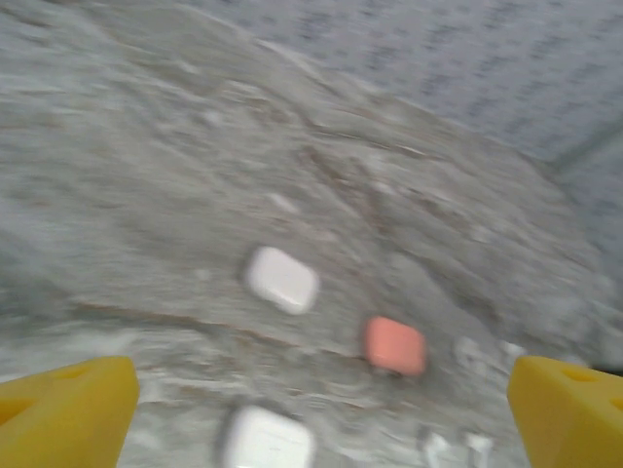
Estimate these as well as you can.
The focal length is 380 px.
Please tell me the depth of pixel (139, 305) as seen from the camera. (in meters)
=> 0.262
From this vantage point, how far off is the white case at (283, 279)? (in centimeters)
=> 30.9
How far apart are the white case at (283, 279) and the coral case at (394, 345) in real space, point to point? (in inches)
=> 4.5
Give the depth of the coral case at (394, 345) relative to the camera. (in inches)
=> 13.2
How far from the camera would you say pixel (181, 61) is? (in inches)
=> 15.7
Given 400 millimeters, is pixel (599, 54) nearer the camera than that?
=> No.
